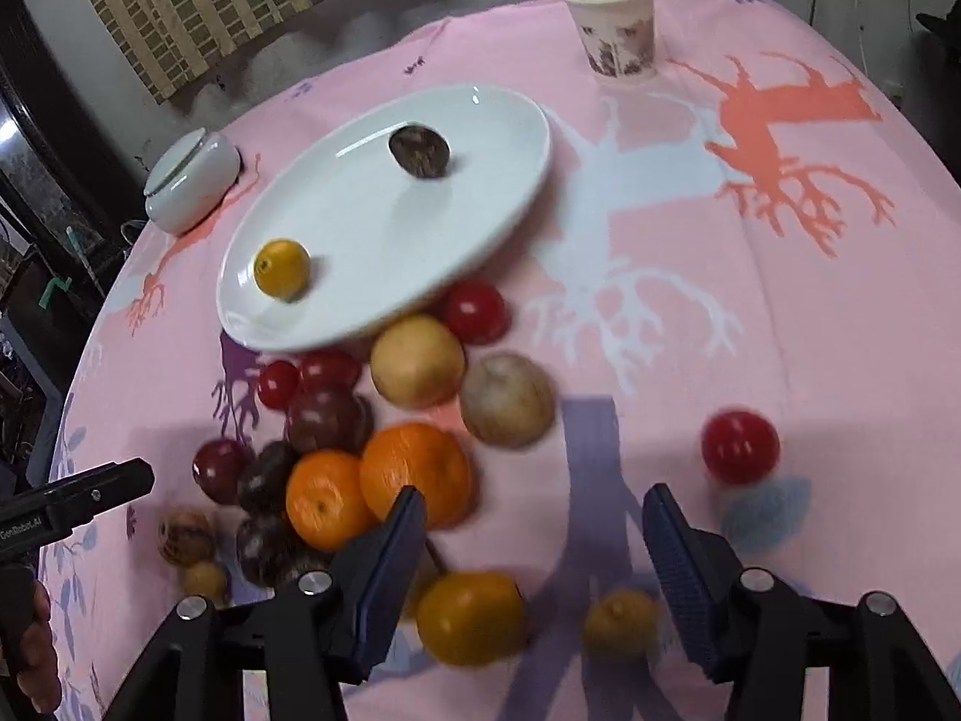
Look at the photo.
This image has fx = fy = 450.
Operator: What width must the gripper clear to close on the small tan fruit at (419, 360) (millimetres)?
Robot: 45 millimetres
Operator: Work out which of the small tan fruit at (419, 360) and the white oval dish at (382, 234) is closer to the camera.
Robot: the small tan fruit
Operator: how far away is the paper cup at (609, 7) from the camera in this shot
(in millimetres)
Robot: 232 millimetres
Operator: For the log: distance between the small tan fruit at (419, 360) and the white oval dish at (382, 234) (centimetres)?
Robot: 12.8 centimetres
